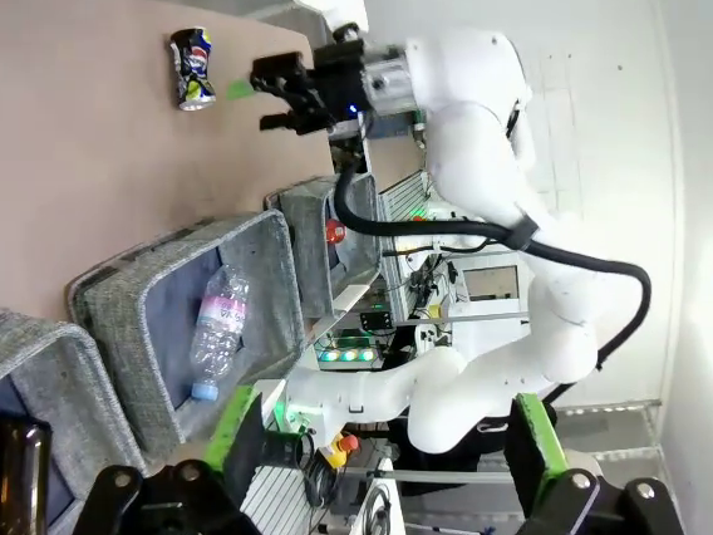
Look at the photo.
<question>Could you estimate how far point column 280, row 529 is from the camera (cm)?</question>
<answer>92.6 cm</answer>
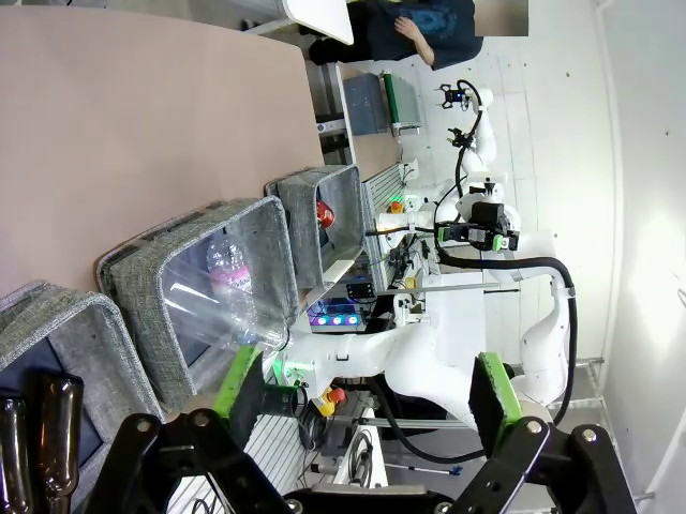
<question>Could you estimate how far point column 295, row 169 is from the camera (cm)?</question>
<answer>86.4 cm</answer>
